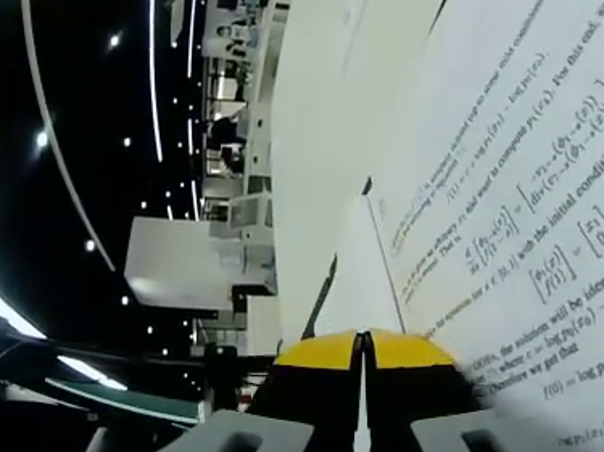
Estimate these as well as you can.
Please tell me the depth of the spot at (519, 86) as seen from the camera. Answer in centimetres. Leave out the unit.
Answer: 6.2
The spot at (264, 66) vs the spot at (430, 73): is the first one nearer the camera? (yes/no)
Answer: No
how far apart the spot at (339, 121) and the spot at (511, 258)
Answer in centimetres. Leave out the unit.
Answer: 19.8
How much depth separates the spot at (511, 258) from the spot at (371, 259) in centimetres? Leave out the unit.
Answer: 8.8
